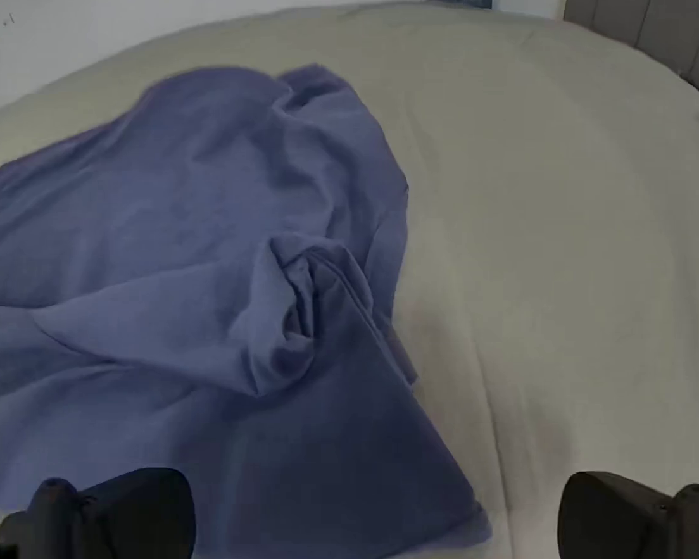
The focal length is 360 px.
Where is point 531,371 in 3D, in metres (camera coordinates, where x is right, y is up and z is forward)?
(0.081, -0.040, 0.142)

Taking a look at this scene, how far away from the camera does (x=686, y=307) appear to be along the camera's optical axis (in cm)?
14.9

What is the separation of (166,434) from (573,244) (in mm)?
250

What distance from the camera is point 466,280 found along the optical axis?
0.17m

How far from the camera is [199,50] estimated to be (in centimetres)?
48.7

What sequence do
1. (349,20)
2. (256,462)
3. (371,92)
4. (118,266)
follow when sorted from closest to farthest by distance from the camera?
(256,462), (118,266), (371,92), (349,20)

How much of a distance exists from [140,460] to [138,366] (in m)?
0.05

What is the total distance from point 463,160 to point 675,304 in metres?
0.17

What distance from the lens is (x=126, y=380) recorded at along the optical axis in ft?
0.59

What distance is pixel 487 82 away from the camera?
31.5 centimetres

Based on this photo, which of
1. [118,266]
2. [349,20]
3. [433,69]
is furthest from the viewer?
[349,20]

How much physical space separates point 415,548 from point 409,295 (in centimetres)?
11.7

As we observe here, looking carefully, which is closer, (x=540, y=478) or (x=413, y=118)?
(x=540, y=478)

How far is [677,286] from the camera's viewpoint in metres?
0.16

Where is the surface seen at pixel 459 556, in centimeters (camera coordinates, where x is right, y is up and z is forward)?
(3.9, -10.2, 10.2)

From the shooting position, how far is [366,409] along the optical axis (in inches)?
6.38

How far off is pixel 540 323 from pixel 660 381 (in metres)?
0.07

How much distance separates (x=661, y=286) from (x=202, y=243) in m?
0.29

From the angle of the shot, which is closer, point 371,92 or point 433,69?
point 371,92

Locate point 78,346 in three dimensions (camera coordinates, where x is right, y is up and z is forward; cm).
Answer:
(-17.6, -3.9, 18.8)

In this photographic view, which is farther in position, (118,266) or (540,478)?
(118,266)

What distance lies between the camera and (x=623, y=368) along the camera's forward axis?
137mm

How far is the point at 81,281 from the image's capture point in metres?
0.18
